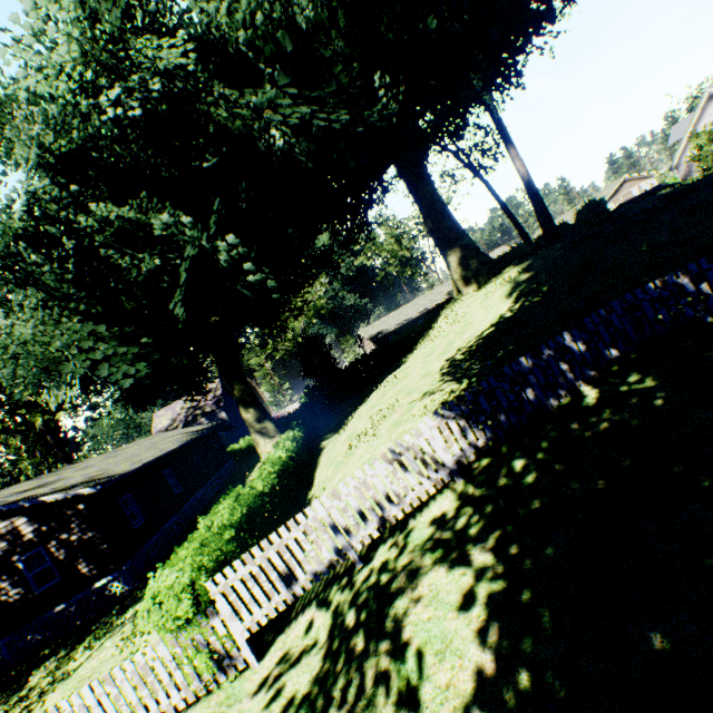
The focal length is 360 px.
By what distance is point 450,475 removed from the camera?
7434 millimetres

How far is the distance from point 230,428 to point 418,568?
1923 inches

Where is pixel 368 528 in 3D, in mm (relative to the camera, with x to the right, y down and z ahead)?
(223, 3282, 6797)

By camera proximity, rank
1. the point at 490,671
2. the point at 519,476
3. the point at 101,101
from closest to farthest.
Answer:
the point at 490,671
the point at 519,476
the point at 101,101

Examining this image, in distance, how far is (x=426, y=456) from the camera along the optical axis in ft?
28.6

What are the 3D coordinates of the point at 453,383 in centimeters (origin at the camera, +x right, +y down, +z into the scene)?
(324, 91, 1186)

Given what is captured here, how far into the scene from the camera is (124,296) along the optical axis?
18672 mm

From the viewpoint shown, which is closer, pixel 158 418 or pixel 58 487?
pixel 58 487

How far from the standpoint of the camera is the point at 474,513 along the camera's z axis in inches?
250

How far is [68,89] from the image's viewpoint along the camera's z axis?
11.9m

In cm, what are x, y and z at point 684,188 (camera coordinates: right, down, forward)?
(1562, -798, 1697)

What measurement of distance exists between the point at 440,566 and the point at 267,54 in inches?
751

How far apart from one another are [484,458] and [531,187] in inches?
785

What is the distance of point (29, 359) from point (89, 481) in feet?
22.4

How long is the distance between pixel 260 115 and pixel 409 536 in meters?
18.0

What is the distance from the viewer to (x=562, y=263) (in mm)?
15328

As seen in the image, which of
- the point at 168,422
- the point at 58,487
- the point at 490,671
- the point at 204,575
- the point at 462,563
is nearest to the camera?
the point at 490,671

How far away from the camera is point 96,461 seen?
21844 mm

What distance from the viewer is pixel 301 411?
106 ft

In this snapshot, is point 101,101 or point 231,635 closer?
point 231,635

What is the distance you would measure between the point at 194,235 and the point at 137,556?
566 inches

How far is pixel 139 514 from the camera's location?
1778 centimetres

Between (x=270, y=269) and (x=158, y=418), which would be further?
(x=158, y=418)
